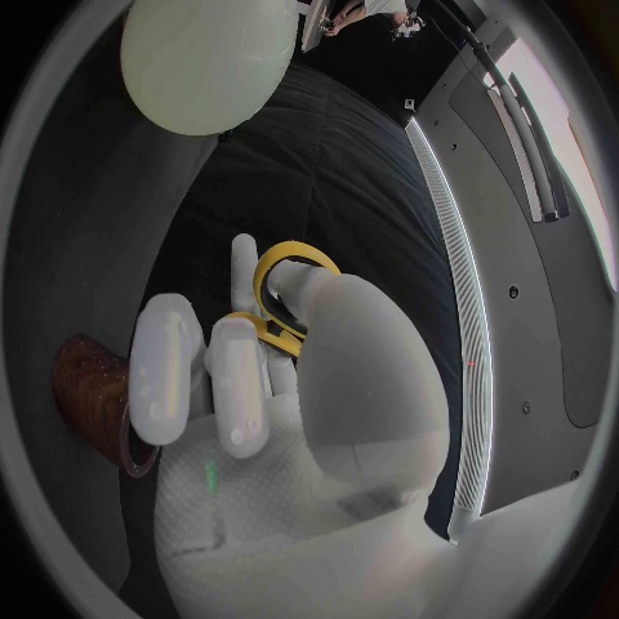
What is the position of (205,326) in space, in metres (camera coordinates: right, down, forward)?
(-0.292, 0.043, 0.466)

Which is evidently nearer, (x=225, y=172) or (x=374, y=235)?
(x=225, y=172)

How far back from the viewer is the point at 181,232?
1.621 feet

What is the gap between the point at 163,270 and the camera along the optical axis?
0.448m

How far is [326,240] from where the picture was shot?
736 mm

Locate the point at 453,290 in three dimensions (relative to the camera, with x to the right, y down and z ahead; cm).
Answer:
(122.1, -11.8, 111.9)

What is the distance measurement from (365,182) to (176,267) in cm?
110.7

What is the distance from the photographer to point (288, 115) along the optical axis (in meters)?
0.896

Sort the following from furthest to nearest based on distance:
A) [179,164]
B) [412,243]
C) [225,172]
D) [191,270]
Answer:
[412,243] > [225,172] > [191,270] > [179,164]

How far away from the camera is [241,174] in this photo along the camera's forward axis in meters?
0.639

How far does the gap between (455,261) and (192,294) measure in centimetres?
177.5

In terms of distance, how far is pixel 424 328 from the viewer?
2.881 ft

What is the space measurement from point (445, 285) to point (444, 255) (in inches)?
10.61

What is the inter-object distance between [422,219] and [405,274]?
2.061 feet

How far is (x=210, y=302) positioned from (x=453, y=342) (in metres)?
1.439

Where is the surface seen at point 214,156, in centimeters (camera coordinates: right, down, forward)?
(-40.4, -54.8, 60.8)

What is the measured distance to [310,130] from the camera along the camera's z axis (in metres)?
0.923

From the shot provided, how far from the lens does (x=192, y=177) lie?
258 mm

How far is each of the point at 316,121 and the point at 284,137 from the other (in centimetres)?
40.5

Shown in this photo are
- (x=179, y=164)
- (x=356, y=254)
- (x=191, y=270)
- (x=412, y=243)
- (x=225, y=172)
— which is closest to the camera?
(x=179, y=164)

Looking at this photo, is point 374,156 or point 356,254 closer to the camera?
point 356,254

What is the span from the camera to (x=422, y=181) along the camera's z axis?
143.7cm

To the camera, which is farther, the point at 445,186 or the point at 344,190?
the point at 445,186
